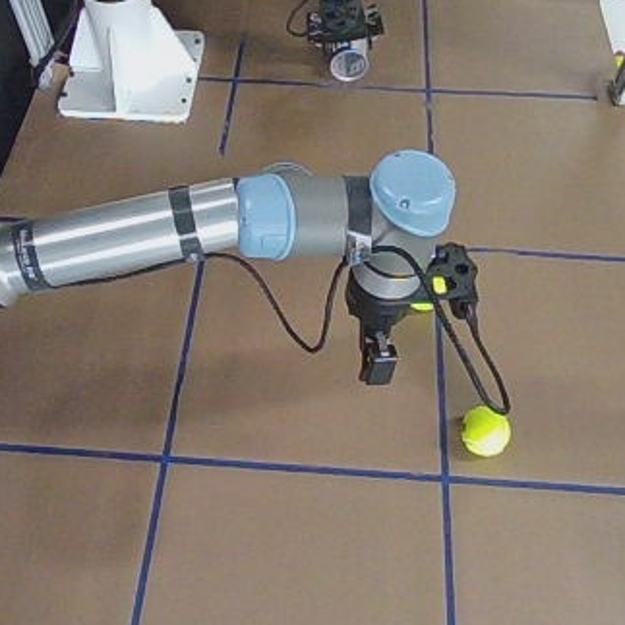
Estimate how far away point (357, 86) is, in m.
1.469
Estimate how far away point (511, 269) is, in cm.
121.0
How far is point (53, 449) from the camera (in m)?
1.030
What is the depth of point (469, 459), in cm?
101.8
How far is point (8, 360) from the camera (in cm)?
111.0
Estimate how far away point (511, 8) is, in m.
1.620
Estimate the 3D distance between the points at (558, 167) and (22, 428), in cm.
103.1
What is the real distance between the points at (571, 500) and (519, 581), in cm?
13.7
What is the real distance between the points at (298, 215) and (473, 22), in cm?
115.0
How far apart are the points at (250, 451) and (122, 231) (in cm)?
43.6
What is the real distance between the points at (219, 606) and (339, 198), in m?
0.589
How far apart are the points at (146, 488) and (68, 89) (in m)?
0.839
